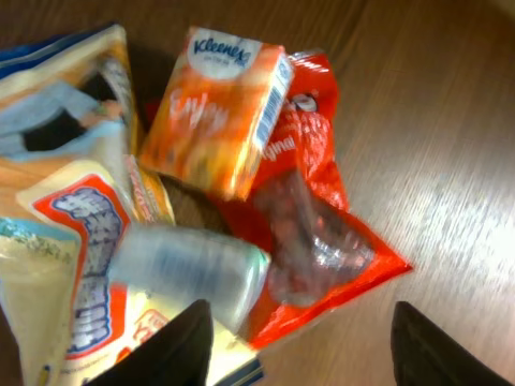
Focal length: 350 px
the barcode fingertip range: 4 in
